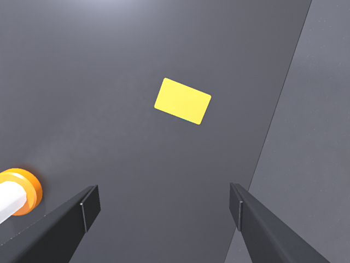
**From where the camera is, is the point at (135,39) the more distant one compared to the point at (332,237)? Answer yes or no.**
no

**How far does the card at (182,101) lie from the point of view of this shot? Roughly is fine. Use a full sentence.**
Measured from the camera, the card at (182,101) is 357 millimeters away.

**Work out how far the point at (114,212) is from the camera's viewpoint. Roughly is fine. Use a full sentence.**
The estimated depth of the point at (114,212) from the camera is 410 millimeters.

